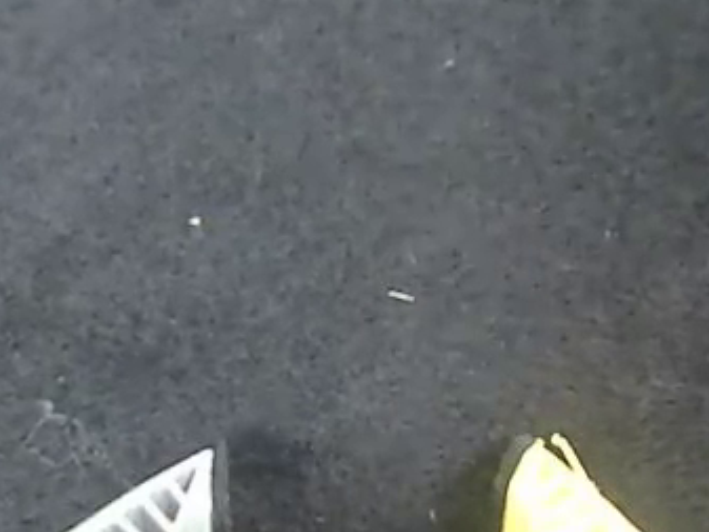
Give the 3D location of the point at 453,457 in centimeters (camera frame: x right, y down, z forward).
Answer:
(1.3, 2.5, 12.7)

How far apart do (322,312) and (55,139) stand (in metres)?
0.039

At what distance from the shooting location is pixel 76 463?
0.122 meters

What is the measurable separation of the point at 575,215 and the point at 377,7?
35 mm

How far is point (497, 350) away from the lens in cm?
12.5

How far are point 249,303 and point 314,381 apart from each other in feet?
0.044

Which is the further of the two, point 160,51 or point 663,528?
point 663,528

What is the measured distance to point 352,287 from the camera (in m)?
0.121

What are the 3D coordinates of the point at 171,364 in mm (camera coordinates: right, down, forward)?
(-23, 13, 120)

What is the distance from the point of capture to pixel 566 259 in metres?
0.123

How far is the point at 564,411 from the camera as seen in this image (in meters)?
0.128

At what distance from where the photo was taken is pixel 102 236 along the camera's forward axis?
4.55 inches

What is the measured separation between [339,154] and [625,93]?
0.114 ft

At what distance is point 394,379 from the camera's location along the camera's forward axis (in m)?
0.124

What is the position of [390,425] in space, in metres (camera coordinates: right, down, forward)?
(0.005, 0.021, 0.125)

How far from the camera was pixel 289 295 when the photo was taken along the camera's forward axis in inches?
4.72

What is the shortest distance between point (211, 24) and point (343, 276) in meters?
0.034

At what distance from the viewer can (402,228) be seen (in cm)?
11.9
